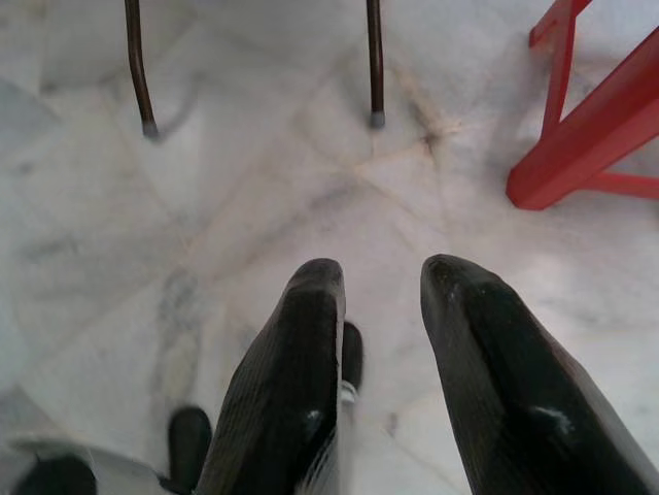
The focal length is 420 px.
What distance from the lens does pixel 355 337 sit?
0.647 metres

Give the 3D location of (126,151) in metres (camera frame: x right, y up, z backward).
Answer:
(-0.385, 0.182, -0.793)

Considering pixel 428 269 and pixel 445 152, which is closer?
pixel 428 269

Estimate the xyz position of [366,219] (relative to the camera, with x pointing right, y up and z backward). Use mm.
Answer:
(61, 45, -687)

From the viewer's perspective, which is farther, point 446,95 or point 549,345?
point 446,95

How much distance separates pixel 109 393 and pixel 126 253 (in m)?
0.229

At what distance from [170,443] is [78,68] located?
745 millimetres

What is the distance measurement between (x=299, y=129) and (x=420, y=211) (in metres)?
0.263

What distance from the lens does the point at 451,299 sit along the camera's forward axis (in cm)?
7.7

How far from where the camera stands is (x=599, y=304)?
25.04 inches

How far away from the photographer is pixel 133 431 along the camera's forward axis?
0.658 meters

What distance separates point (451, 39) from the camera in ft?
2.445

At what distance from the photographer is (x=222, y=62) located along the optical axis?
0.832m

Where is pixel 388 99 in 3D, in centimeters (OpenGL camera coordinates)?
(10.6, 25.9, -73.5)

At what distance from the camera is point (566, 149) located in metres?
0.526

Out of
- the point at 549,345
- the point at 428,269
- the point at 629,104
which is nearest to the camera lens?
the point at 549,345

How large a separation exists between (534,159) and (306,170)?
35.6cm

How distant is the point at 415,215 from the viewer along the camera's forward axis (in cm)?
68.0

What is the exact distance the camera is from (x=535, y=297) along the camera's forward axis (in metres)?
0.644

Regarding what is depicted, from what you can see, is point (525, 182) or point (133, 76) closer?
point (525, 182)

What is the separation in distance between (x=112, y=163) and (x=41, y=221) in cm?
16.9

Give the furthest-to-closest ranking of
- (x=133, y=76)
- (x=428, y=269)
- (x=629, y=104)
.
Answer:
(x=133, y=76)
(x=629, y=104)
(x=428, y=269)

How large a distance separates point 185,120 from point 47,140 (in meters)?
0.289
